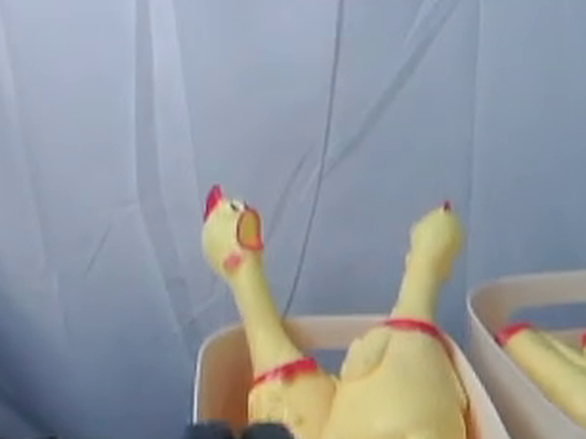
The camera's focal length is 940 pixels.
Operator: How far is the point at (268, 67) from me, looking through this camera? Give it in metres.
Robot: 0.843 m
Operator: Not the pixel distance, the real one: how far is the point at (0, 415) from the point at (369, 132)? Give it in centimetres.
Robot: 52.3 cm
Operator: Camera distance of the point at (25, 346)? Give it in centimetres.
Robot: 93.2 cm
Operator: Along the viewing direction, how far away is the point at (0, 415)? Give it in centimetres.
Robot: 103.7 cm
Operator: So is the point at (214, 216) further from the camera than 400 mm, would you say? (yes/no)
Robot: Yes
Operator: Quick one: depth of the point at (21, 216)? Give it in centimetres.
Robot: 85.8 cm
